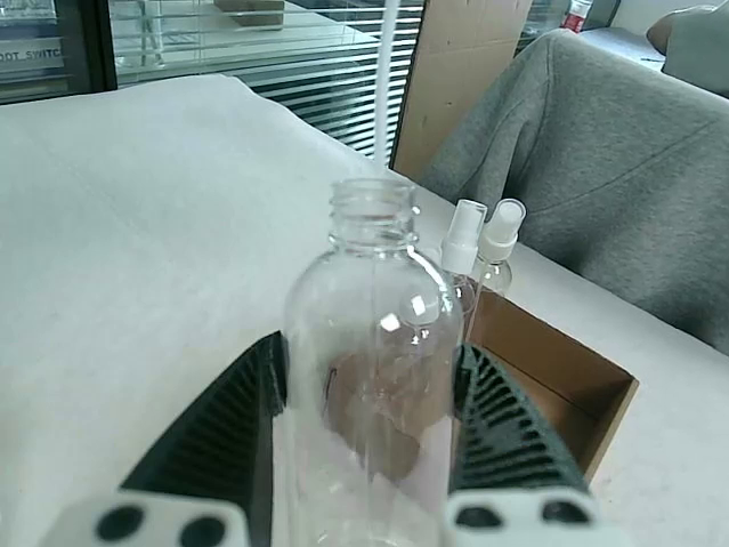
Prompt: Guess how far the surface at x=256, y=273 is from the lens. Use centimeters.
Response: approximately 43.7 cm

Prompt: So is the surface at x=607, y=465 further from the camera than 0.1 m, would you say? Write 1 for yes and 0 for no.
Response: 1

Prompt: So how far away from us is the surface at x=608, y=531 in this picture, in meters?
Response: approximately 0.071 m

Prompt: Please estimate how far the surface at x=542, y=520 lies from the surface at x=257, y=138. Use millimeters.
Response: approximately 599 mm

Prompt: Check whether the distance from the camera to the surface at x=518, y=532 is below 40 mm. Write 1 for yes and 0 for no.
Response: 0

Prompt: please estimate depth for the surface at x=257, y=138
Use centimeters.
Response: approximately 61.7 cm

